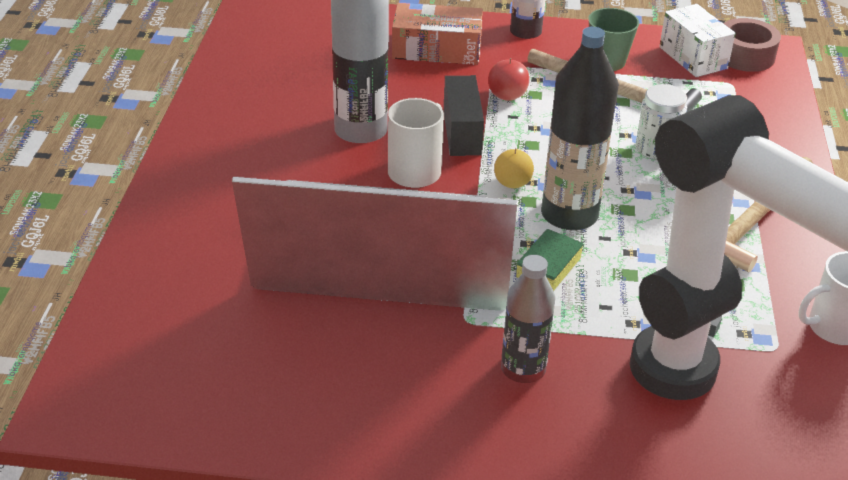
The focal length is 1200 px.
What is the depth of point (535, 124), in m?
2.004
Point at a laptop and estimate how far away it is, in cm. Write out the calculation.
Location: (377, 242)
Edge pixels: (241, 231), (511, 255)
Span in the image = sqrt((511 - 241)^2 + (255 - 231)^2) = 271 px
Actual span: about 35.5 cm
Depth = focal length * actual span / span in the image = 1200 * 35.5 / 271 = 157.2 cm
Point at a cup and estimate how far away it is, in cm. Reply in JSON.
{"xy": [616, 33], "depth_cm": 207.5}
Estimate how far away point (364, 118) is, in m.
1.921
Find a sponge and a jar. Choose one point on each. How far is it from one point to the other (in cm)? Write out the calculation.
Sponge: at (556, 255), depth: about 170.1 cm
Jar: at (657, 113), depth: about 187.8 cm
Difference across the image: about 28.2 cm
Depth difference = 187.8 - 170.1 = 17.7 cm
Distance = sqrt(difference across the image^2 + depth difference^2) = sqrt(28.2^2 + 17.7^2) = 33.3 cm
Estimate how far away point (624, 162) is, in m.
1.928
